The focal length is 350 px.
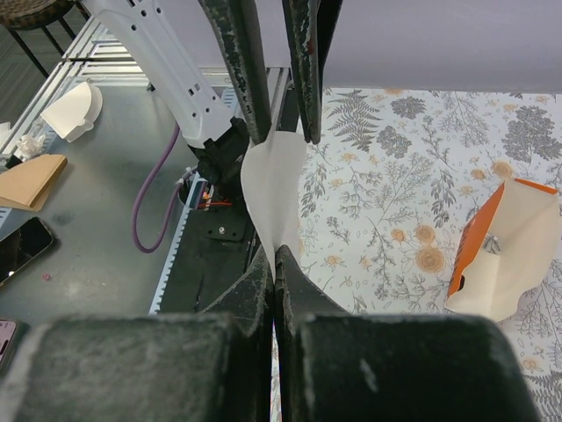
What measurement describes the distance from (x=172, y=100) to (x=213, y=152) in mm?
79

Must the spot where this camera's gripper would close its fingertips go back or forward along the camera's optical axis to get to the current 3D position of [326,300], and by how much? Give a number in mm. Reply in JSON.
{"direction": "back", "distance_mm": 62}

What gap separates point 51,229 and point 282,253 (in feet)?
2.01

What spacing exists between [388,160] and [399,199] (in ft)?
0.26

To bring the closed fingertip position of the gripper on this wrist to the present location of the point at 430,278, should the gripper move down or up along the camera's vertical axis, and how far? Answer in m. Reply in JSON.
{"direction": "down", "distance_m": 0.074}

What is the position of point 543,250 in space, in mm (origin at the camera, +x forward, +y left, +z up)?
(378, -294, -42)

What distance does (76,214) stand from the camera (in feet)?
1.99

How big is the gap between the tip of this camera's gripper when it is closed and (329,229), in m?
0.39

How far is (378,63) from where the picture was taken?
2.262ft

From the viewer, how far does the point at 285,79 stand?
71.9 cm

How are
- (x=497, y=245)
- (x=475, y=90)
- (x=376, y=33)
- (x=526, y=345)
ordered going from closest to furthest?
(x=526, y=345)
(x=497, y=245)
(x=376, y=33)
(x=475, y=90)

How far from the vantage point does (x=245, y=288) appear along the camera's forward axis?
9.5 centimetres

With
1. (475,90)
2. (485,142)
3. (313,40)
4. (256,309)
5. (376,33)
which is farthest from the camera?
(475,90)

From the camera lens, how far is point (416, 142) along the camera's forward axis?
23.38 inches

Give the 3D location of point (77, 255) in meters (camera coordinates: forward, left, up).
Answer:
(0.563, 0.333, -0.071)

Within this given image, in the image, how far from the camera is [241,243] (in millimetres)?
537

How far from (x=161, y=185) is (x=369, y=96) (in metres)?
0.43

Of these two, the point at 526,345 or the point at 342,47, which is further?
the point at 342,47

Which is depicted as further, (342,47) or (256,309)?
(342,47)

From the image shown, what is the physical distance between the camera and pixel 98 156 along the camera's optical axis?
2.199 ft

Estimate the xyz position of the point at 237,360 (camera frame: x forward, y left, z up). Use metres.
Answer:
(0.042, 0.005, -0.018)

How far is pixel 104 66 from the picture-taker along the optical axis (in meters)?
0.81

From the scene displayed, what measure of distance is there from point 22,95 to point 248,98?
2.54 meters

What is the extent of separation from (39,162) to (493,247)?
796 mm

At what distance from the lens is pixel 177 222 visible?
0.57 meters

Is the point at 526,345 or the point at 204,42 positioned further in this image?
the point at 204,42

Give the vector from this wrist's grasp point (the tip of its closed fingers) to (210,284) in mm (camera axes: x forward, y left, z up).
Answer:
(359, 100, -89)
